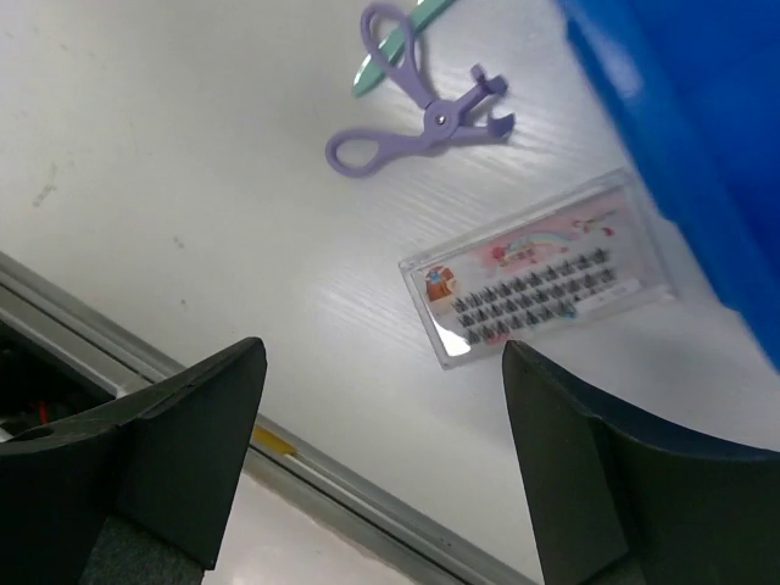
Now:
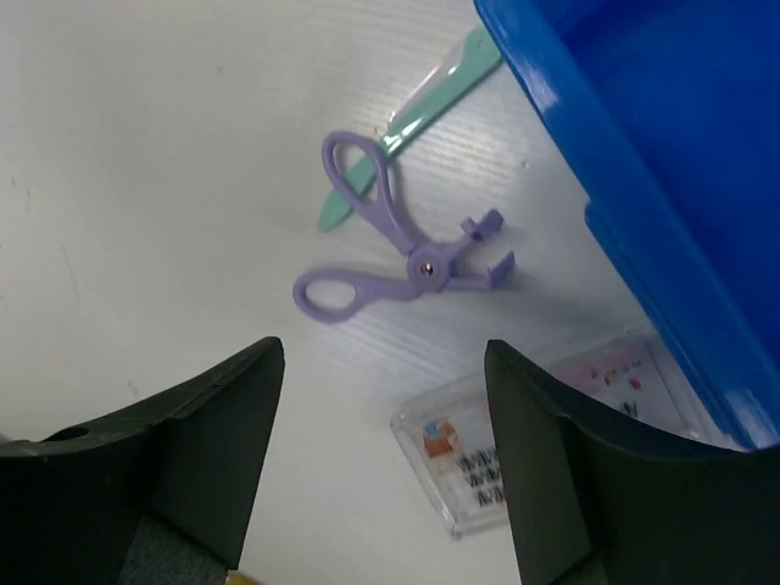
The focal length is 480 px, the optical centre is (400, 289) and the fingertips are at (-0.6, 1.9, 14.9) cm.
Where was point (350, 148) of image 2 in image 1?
[385, 20]
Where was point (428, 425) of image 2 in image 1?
[431, 272]
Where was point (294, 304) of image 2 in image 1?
[326, 162]
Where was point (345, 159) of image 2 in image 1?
[380, 30]
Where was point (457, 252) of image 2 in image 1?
[466, 103]
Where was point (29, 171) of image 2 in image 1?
[107, 47]
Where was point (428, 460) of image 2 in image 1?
[428, 303]
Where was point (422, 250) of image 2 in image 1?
[437, 103]
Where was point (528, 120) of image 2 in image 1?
out of view
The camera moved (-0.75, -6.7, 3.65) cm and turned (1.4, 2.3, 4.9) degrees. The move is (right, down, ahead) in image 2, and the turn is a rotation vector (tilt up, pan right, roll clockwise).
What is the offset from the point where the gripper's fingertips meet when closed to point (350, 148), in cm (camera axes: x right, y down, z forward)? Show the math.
Match in image 1: (385, 20)
Lens distortion: small
Without the rotation = (385, 20) rotated by (-1.4, -2.3, -4.9) degrees = (344, 37)
Shift in y = 37 - 148 = -111 px
Pixels from centre = 37 - 289 = -252 px
Depth = (focal length * move down - pixels from centre * move ahead) / shift = (480 * (-6.7) - (-252) * 3.65) / (-111) = (-3216 - (-919.8)) / (-111) = -2296.2 / (-111) = 20.7 cm
Right of the camera = (x - centre x) * depth / focal length = (350 - 400) * 20.7 / 480 = -2.2 cm
Down from the camera = (y - centre y) * depth / focal length = (148 - 289) * 20.7 / 480 = -6.1 cm
Offset = (right, down, depth) - fingertips = (-2.2, -6.1, 20.7) - (-0.6, 1.9, 14.9) = (-1.6, -8.0, 5.8) cm
Between the fingers? no
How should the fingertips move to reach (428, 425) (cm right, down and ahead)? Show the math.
Match in image 1: (431, 272)
Lens distortion: small
Without the rotation = (431, 272) rotated by (-1.4, -2.3, -4.9) degrees = (411, 282)
Shift in y = 282 - 425 = -143 px
Pixels from centre = 282 - 289 = -7 px
Depth = (focal length * move down - pixels from centre * move ahead) / shift = (480 * (-6.7) - (-7) * 3.65) / (-143) = (-3216 - (-25.55)) / (-143) = -3190.45 / (-143) = 22.3 cm
Right of the camera = (x - centre x) * depth / focal length = (428 - 400) * 22.3 / 480 = 1.3 cm
Down from the camera = (y - centre y) * depth / focal length = (425 - 289) * 22.3 / 480 = 6.3 cm
Offset = (right, down, depth) - fingertips = (1.3, 6.3, 22.3) - (-0.6, 1.9, 14.9) = (1.9, 4.4, 7.4) cm
Between the fingers? no
